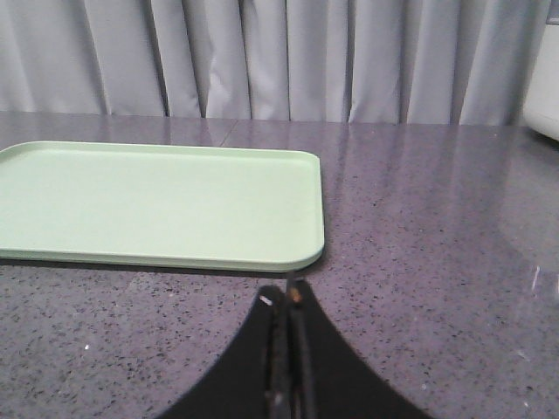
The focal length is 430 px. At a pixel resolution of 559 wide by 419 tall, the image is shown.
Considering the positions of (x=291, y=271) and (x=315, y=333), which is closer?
(x=315, y=333)

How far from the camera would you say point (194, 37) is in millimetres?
722

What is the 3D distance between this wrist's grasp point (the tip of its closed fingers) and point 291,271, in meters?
0.180

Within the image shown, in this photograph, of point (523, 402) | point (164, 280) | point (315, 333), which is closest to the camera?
point (315, 333)

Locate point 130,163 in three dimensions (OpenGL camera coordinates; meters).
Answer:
(-0.172, 0.042, -0.507)

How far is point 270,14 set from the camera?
0.685m

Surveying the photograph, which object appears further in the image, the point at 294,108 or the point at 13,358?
the point at 294,108

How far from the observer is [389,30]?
67.0 cm

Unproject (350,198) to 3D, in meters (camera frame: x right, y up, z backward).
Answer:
(0.074, 0.001, -0.428)

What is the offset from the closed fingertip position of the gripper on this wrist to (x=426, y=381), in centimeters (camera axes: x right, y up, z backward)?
(7.2, -5.9, -10.0)

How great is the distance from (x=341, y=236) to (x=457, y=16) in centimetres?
48.2

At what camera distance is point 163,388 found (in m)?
0.210

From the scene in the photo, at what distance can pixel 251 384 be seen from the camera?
69 mm

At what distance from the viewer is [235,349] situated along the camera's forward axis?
0.081 metres

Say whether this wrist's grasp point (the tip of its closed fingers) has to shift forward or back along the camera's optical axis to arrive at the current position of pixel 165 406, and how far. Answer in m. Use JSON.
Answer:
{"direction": "forward", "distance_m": 0.084}

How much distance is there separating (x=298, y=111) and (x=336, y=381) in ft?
2.273

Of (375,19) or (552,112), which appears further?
(375,19)

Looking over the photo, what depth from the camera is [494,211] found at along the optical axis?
0.404 m

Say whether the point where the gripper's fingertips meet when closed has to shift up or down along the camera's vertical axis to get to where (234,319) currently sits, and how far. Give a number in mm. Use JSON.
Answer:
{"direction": "down", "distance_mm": 40}

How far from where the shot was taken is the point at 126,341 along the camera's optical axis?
0.785 feet

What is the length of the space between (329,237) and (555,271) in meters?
0.163

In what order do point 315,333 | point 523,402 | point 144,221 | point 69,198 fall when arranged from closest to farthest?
point 315,333, point 523,402, point 144,221, point 69,198

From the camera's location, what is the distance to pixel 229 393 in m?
0.067

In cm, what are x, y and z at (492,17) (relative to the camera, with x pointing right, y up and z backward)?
(32.1, 27.2, -64.6)

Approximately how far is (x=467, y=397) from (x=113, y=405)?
0.548 feet

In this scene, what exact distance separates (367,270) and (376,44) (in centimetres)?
48.0

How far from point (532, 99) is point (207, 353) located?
1.974 ft
